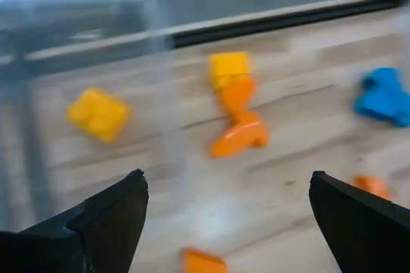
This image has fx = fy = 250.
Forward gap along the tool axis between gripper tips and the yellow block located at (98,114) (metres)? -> 0.236 metres.
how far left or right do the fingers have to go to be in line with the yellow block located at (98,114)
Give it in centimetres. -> That's 16.3 centimetres left.
